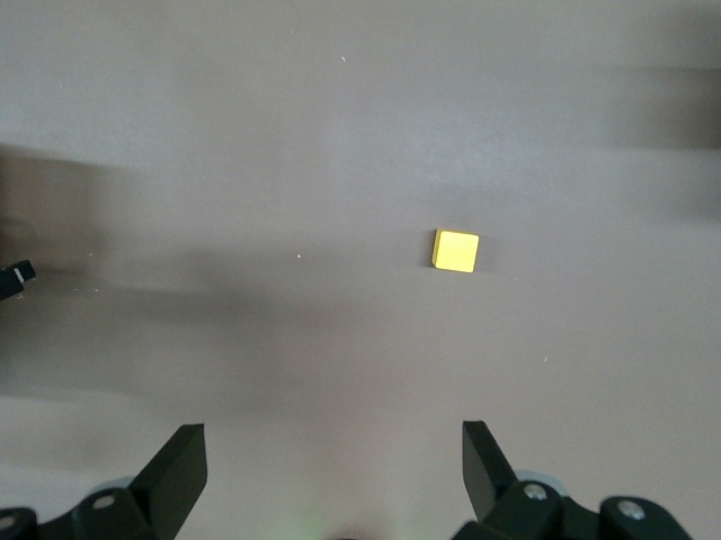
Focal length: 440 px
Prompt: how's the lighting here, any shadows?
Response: It's fairly dim and uneven, with soft shadows on the left side and at the upper right.

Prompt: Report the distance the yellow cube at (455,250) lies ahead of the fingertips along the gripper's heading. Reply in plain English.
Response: 41.5 cm.

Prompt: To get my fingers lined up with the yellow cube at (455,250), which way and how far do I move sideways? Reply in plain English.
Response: Should be 13.6 cm right.

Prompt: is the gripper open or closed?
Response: It's open, with a wide gap between the two black fingers.

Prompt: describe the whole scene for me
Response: A small yellow block sits by itself on a plain grey surface dotted with a few tiny light specks. Two black gripper fingers come in from the bottom edge, and part of a dark object pokes in at the left edge.

